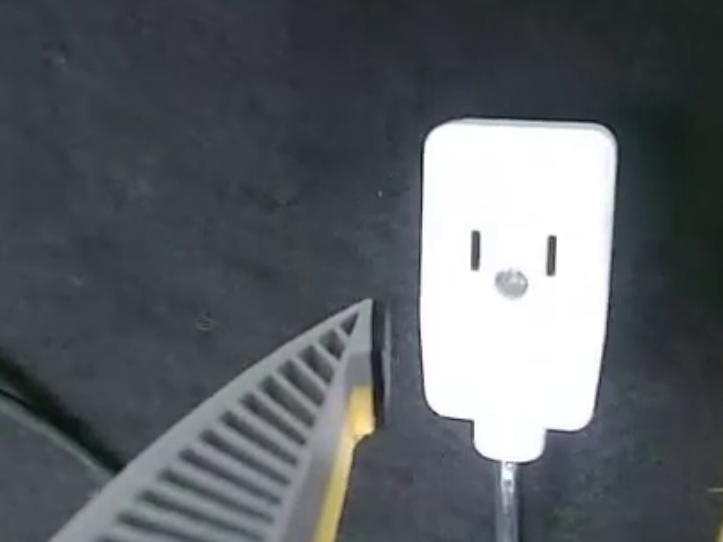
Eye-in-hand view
1. In this picture, how far from the camera is the socket located at (518, 274)?
A: 0.070 metres B: 0.114 metres C: 0.043 metres
B
2. Compute the norm of the vector from the surface at (595, 93) to the socket located at (518, 274).
A: 0.022 metres B: 0.040 metres
B
3. From where this photo was taken, how far away is the surface at (297, 70)?
A: 0.090 metres B: 0.056 metres C: 0.147 metres D: 0.034 metres
C
4. Is distance camera to the surface at (278, 186) smaller than 0.078 metres?
A: Yes B: No
B
5. If I'm looking through this camera, how far away is the surface at (67, 237)?
A: 0.071 metres B: 0.169 metres C: 0.110 metres D: 0.260 metres
B
6. The surface at (153, 111) and the surface at (595, 93): which one is nearer to the camera?
A: the surface at (595, 93) B: the surface at (153, 111)
A
